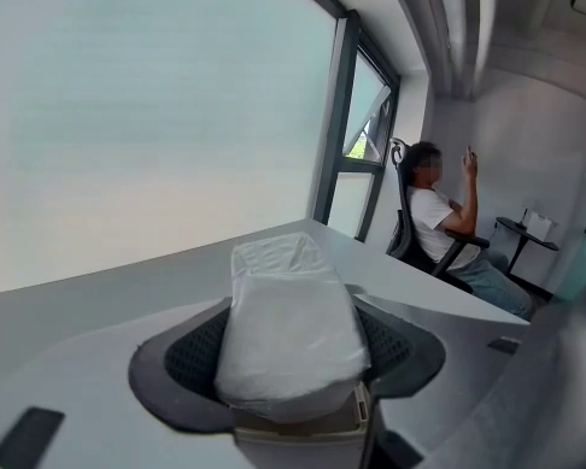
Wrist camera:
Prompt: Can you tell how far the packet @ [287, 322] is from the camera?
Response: About 3.3 inches.

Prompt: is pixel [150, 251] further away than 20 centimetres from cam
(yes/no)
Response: Yes.

